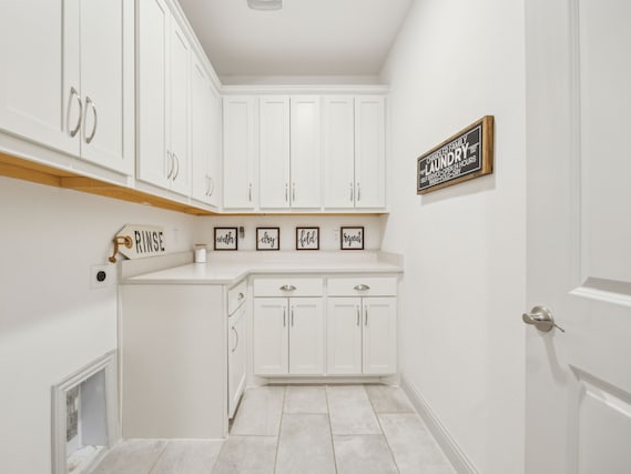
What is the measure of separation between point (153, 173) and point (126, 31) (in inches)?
22.5

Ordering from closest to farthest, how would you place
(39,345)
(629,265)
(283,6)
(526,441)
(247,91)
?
(629,265) < (526,441) < (39,345) < (283,6) < (247,91)

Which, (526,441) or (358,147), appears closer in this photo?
(526,441)

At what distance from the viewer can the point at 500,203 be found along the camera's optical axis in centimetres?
114

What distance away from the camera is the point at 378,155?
2616 mm

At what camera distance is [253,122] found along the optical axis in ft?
8.43

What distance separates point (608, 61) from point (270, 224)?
2.53 m

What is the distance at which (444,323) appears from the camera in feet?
5.27

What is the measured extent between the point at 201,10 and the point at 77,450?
9.01 ft

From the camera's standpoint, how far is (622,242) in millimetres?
608

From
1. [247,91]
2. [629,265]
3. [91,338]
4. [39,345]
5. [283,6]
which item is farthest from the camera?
[247,91]

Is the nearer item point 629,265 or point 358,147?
point 629,265

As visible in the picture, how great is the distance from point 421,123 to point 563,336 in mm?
1508

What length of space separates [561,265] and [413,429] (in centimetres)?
148

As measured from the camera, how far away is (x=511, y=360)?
3.57 feet

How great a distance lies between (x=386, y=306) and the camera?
7.54 ft

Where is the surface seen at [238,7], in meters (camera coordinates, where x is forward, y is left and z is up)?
(2.03, 0.53, 1.57)

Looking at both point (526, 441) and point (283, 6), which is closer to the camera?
point (526, 441)

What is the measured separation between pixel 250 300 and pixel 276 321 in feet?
0.85

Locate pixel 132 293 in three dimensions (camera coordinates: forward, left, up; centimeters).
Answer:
(165, 103, -32)

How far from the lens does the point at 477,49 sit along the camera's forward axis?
128 cm

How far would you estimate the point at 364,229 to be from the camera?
9.62 feet

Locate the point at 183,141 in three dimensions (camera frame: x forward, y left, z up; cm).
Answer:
(178, 80, 58)
